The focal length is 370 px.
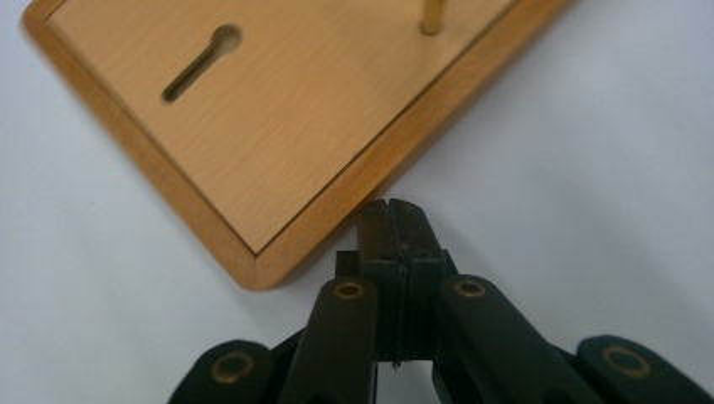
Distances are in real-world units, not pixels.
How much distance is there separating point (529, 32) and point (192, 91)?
13.3cm

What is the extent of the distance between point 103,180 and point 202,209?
0.164ft

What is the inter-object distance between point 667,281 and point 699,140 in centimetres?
5.2

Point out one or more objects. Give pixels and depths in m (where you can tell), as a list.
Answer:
- wooden board (278, 143): 0.143 m
- peg (433, 15)

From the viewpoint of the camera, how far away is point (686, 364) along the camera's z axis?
0.402ft

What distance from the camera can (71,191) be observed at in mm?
155

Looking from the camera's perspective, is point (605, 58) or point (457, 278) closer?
point (457, 278)

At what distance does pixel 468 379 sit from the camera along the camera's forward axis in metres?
0.061

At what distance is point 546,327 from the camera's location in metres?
0.129

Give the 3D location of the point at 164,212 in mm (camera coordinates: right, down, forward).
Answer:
(-79, 5, 150)

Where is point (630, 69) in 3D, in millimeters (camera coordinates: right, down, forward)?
(102, -49, 135)

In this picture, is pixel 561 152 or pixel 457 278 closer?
pixel 457 278

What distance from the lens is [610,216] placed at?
0.130 metres

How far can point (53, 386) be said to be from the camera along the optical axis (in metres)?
0.146

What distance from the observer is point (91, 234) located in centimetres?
15.2

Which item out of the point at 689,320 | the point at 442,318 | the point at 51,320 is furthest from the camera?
the point at 51,320

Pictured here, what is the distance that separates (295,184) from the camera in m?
0.140
